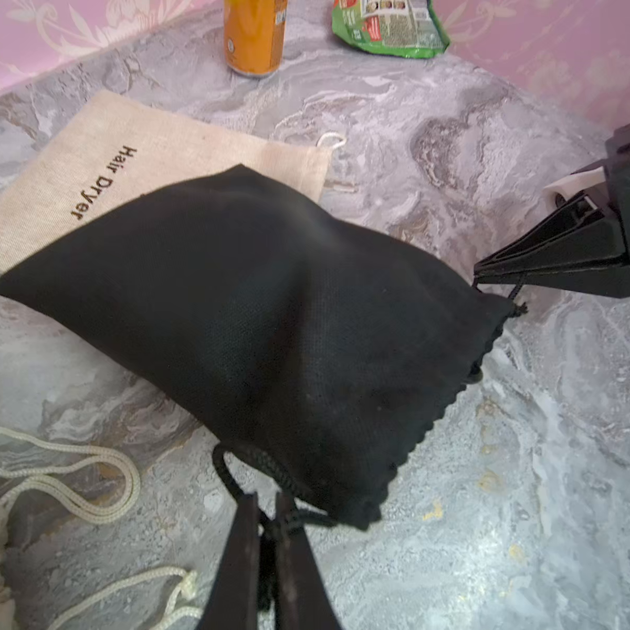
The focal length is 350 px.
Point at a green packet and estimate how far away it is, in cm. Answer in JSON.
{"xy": [389, 27], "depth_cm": 45.9}
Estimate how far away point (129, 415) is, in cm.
21.5
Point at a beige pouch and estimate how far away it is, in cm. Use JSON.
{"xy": [126, 149], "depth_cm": 32.6}
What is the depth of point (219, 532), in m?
0.190
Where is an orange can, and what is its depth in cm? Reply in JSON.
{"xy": [242, 35], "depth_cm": 36.4}
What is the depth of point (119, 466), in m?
0.197
